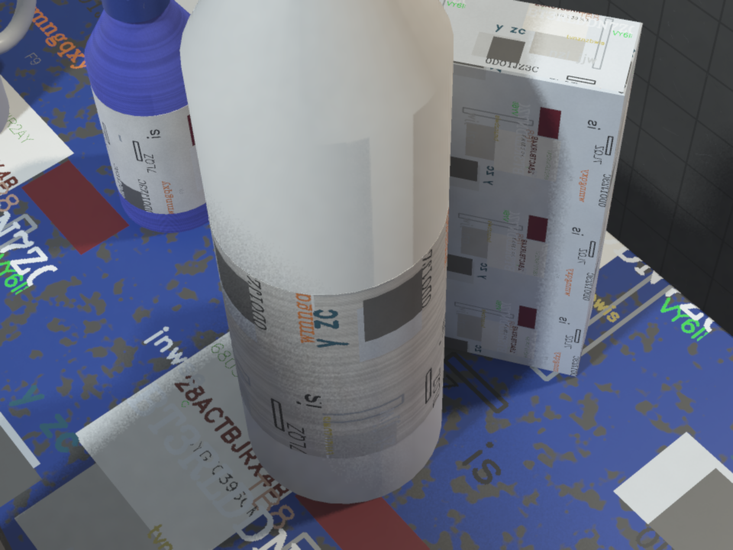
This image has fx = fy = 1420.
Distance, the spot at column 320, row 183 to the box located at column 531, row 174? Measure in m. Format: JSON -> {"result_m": 0.132}
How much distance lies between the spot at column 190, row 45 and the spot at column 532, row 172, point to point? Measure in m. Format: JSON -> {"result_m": 0.161}
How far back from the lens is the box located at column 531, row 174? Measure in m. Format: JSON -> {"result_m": 0.550}
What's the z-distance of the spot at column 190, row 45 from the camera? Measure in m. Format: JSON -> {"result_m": 0.446}
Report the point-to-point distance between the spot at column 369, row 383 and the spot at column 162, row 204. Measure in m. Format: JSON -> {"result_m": 0.194}
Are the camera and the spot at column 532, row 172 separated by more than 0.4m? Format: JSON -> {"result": true}
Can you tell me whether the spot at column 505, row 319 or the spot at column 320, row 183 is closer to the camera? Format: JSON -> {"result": "spot at column 320, row 183"}
